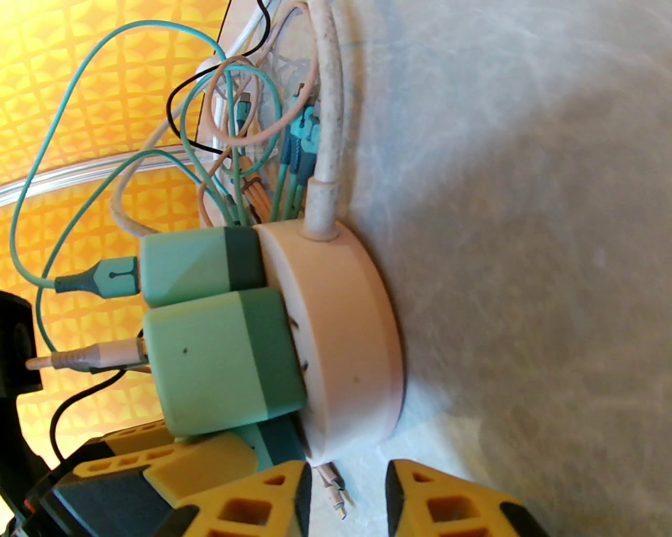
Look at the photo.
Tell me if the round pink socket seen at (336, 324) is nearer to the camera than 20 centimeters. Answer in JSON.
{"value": true}
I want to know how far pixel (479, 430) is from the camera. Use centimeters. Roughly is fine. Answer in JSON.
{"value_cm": 8}
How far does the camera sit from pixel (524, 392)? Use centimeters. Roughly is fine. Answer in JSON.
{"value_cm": 7}
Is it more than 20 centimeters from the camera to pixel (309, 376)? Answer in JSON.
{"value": false}
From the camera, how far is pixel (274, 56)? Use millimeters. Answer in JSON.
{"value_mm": 165}
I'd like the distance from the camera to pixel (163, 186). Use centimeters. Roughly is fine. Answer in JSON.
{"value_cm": 63}
